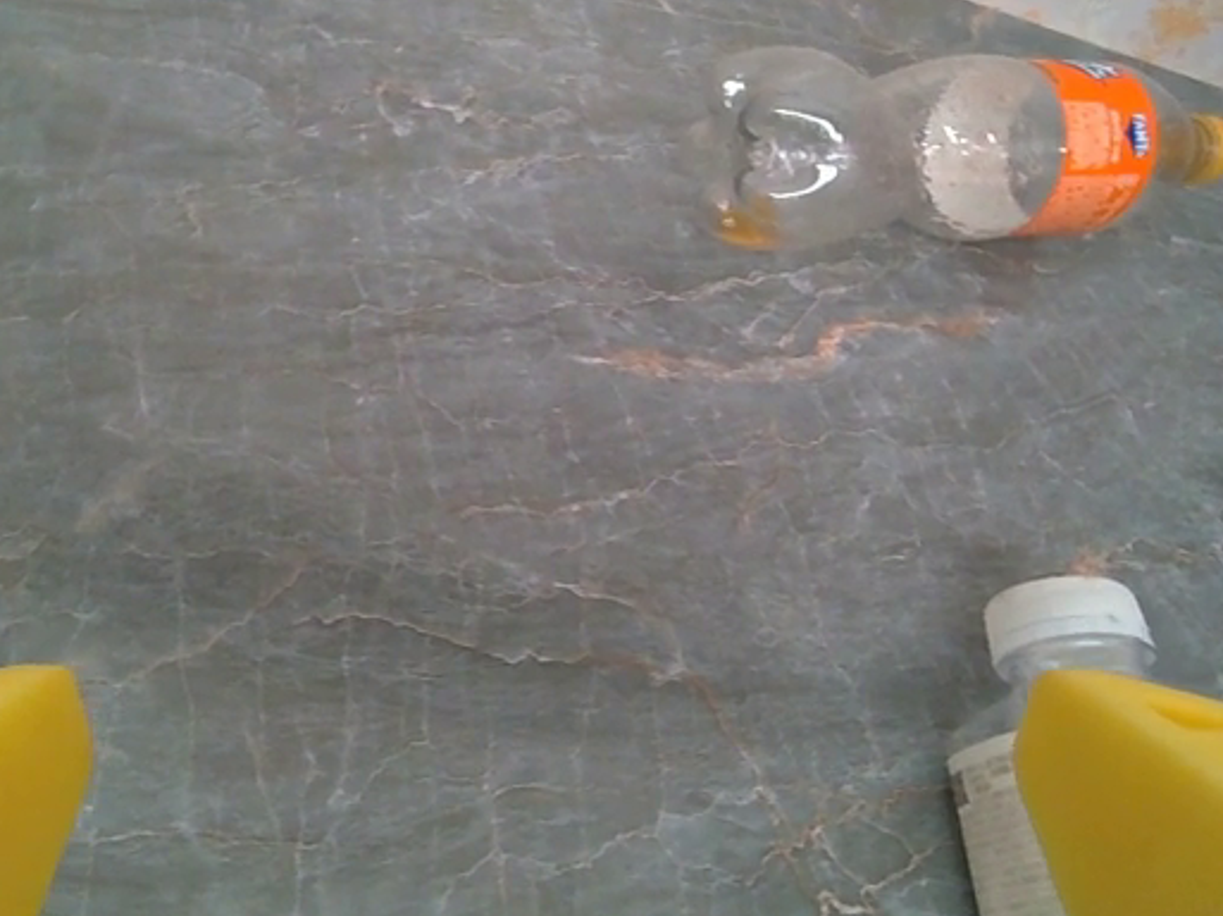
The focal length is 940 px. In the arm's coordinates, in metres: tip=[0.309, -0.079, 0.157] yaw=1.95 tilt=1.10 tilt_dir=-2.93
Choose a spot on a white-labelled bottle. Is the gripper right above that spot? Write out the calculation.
White-labelled bottle: at (1062, 621)
Where the gripper would land: (367, 892)
Error right in the picture ≈ 0.175 m
Error up in the picture ≈ 0.064 m
Picture right, in the arm's axes = (cos(yaw), sin(yaw)) = (cos(1.95), sin(1.95)) = (-0.370, 0.929)
Picture up, in the arm's axes = (-sin(yaw), cos(yaw)) = (-0.929, -0.370)
Move = error right × picture right + error up × picture up = 0.175 × (-0.370, 0.929) + 0.064 × (-0.929, -0.370) = (-0.124, 0.139) m
Target = tip + move = (0.309, -0.079) + (-0.124, 0.139) = (0.185, 0.060) m
Distance to move = √((-0.124)² + 0.139²) = 0.186 m
Lined up (within 0.02 m)? 0.186 ≥ 0.02, so no
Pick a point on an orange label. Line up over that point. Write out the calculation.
Orange label: at (1104, 101)
Where the gripper would land: (367, 892)
Error right in the picture ≈ 0.239 m
Error up in the picture ≈ 0.257 m
Picture right, in the arm's axes = (cos(yaw), sin(yaw)) = (cos(1.95), sin(1.95)) = (-0.370, 0.929)
Picture up, in the arm's axes = (-sin(yaw), cos(yaw)) = (-0.929, -0.370)
Move = error right × picture right + error up × picture up = 0.239 × (-0.370, 0.929) + 0.257 × (-0.929, -0.370) = (-0.327, 0.127) m
Target = tip + move = (0.309, -0.079) + (-0.327, 0.127) = (-0.018, 0.048) m
Distance to move = √((-0.327)² + 0.127²) = 0.351 m
Lined up before the move (within 0.02 m)? 0.351 ≥ 0.02, so no
